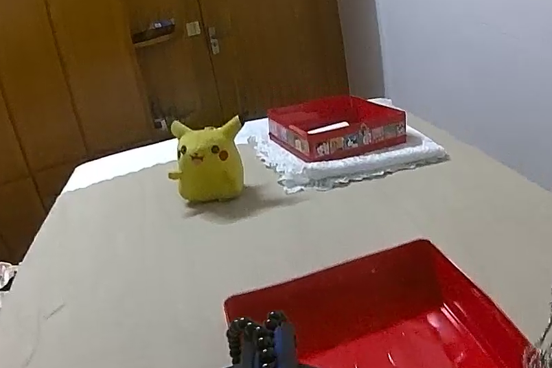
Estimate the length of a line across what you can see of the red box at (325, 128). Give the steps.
Physical size ~ 30.0 cm
Edge pixels: (272, 139), (405, 114)
Size in the image = sqrt((405 - 272)**2 + (139 - 114)**2) = 135 px
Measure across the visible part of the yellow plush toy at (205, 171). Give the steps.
Physical size ~ 13.5 cm
Edge pixels: (204, 128), (207, 201)
Size in the image = sqrt((207 - 204)**2 + (201 - 128)**2) = 73 px
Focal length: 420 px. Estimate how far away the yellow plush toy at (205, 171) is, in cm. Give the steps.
Depth = focal length * physical size / size in the image = 420 * 13.5 / 73 = 77.7 cm
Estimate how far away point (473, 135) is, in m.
1.606
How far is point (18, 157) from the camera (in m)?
2.010
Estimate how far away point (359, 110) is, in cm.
101.7
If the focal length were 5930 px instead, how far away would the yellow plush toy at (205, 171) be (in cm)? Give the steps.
Depth = focal length * physical size / size in the image = 5930 * 13.5 / 73 = 1096.6 cm
